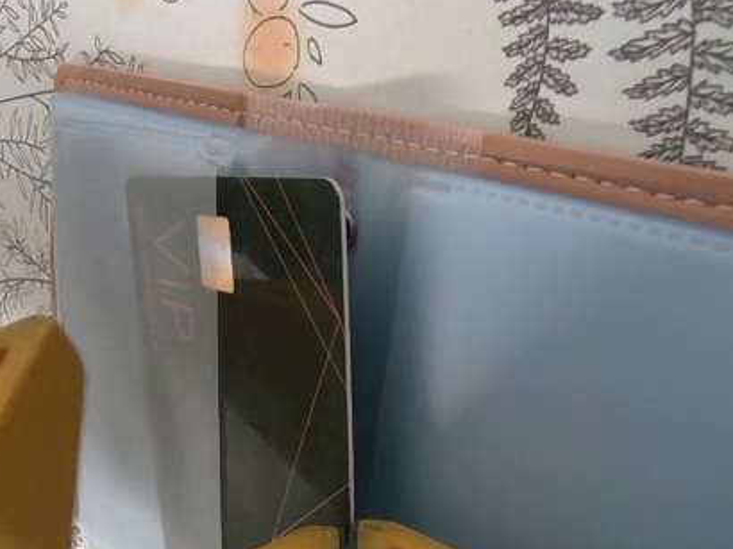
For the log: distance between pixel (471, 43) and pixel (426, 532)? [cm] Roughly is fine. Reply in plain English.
Roughly 7 centimeters.

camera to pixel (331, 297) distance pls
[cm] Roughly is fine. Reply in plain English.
9 centimeters or so.

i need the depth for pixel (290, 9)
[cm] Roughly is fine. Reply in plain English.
Depth: 11 centimeters.

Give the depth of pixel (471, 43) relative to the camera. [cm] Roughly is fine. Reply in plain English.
Estimated at 9 centimeters.

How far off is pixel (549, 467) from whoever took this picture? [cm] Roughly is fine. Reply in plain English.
Depth: 9 centimeters.

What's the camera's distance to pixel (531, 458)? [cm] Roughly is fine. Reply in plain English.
I'd say 9 centimeters.

